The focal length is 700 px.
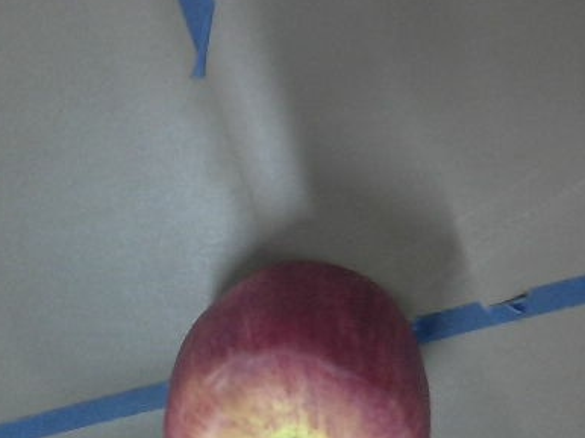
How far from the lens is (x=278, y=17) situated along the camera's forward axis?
20.0cm

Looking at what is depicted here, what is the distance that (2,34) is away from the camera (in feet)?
0.685

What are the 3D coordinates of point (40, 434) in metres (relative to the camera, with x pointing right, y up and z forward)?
(-0.092, -0.078, 0.257)

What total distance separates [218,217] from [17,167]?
6.5 centimetres

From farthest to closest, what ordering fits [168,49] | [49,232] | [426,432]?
1. [49,232]
2. [168,49]
3. [426,432]

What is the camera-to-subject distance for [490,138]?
0.206m

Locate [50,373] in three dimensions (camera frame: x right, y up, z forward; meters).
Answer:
(-0.085, -0.054, 0.248)

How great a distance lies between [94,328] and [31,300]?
0.023m

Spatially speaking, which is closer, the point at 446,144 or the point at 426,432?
the point at 426,432

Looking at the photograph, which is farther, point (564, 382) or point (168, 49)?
point (564, 382)

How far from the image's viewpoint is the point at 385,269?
0.223 metres

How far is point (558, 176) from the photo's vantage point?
0.681 feet

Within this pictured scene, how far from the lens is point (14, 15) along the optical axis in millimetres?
207

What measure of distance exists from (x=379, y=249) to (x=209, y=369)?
0.223ft

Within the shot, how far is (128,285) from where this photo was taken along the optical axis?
233 mm

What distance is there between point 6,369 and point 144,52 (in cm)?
12.4

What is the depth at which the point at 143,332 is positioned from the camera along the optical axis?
9.41 inches

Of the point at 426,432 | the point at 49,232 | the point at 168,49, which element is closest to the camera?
the point at 426,432

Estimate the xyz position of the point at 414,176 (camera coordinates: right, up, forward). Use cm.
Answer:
(3.7, 1.3, 21.2)

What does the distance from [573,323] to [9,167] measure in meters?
0.185

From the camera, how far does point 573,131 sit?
7.98 inches

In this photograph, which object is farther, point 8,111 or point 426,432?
point 8,111
